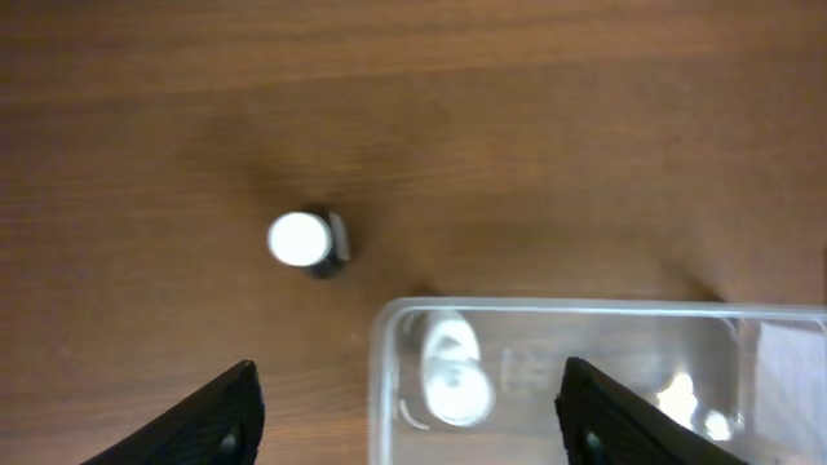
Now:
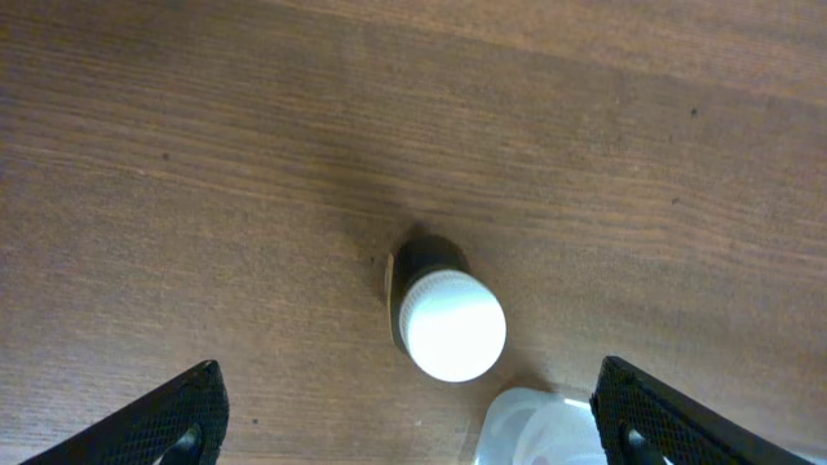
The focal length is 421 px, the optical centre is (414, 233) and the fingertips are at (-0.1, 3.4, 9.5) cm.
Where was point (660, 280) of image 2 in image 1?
[499, 205]
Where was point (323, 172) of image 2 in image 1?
[248, 187]
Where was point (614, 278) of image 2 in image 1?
[466, 211]
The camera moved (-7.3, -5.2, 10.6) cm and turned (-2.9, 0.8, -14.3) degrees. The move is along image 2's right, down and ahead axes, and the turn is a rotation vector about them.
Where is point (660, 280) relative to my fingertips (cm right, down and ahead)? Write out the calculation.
Same point in image 1: (499, 205)
Lens distortion: small
Corrected for the turn = (499, 205) rotated by (2.9, -0.8, 14.3) degrees = (500, 205)
Shift in x = 500 − 660 = -160 px
Pixels from centre = 500 − 414 = 86 px
Depth = (focal length × move right − pixels from centre × move ahead) / shift = (421 × (-7.3) − 86 × 10.6) / (-160) = (-3073.3 − 911.6) / (-160) = -3984.9 / (-160) = 24.9 cm
Right of the camera ≈ 14.7 cm
Down from the camera ≈ 2.8 cm
From the fingertips = (right, down, depth) − fingertips = (14.7, 2.8, 24.9) − (-0.1, 3.4, 9.5) = (14.8, -0.6, 15.4) cm
Between the fingers? no
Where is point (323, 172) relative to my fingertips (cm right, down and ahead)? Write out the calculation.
Same point in image 1: (248, 187)
Lens distortion: small
Corrected for the turn = (248, 187) rotated by (2.9, -0.8, 14.3) degrees = (259, 124)
Shift in x = 259 − 323 = -64 px
Pixels from centre = 259 − 414 = -155 px
Depth = (focal length × move right − pixels from centre × move ahead) / shift = (421 × (-7.3) − (-155) × 10.6) / (-64) = (-3073.3 − (-1643)) / (-64) = -1430.3 / (-64) = 22.3 cm
Right of the camera = (x − centre x) × depth / focal length = (323 − 414) × 22.3 / 421 = -4.8 cm
Down from the camera = (y − centre y) × depth / focal length = (172 − 233) × 22.3 / 421 = -3.2 cm
From the fingertips = (right, down, depth) − fingertips = (-4.8, -3.2, 22.3) − (-0.1, 3.4, 9.5) = (-4.7, -6.6, 12.8) cm
Between the fingers? no
